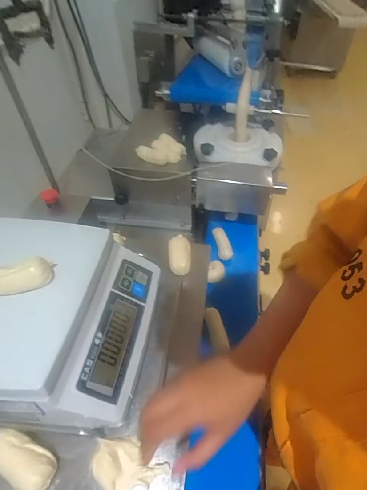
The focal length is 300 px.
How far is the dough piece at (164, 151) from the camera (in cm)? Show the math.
Endpoints: (135, 149), (186, 154)
Physical size ≈ 14.4 cm
Size in the image = √((186 - 135)² + (154 - 149)²) = 51 px
Distance = focal length · physical size / size in the image = 300 · 14.4 / 51 = 84.7 cm
